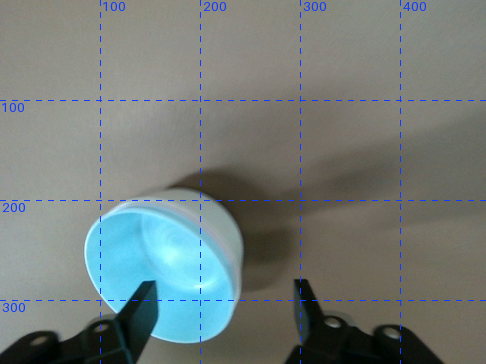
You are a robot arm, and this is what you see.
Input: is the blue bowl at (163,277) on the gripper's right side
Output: no
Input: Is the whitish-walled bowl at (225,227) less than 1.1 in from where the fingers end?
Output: no
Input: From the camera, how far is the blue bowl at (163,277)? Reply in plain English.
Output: Close to 9.5 in.
